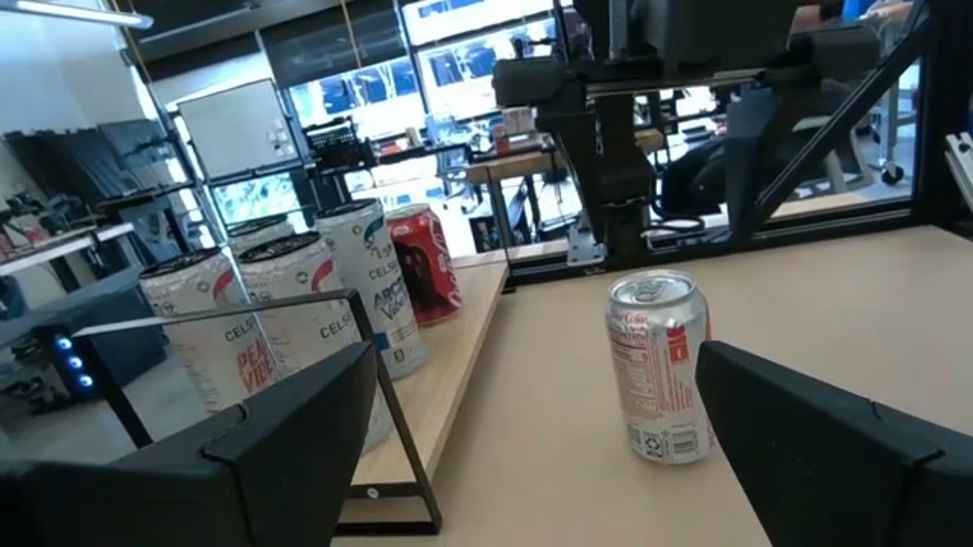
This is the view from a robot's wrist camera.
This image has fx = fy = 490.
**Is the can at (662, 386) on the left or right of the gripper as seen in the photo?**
right

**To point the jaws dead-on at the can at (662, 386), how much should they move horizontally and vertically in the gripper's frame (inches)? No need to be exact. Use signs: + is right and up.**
[4, -5]

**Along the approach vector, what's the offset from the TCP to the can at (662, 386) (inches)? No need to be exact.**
7

